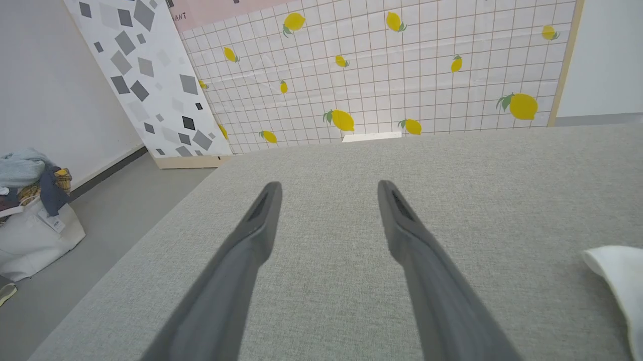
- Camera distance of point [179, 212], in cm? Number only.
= 38.9
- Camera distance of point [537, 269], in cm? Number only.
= 18.0
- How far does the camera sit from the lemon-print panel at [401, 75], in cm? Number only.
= 82.8
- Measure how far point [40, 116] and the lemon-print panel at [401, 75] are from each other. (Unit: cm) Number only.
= 180.0
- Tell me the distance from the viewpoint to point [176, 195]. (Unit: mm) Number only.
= 1189
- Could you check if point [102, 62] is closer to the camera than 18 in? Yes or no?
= no
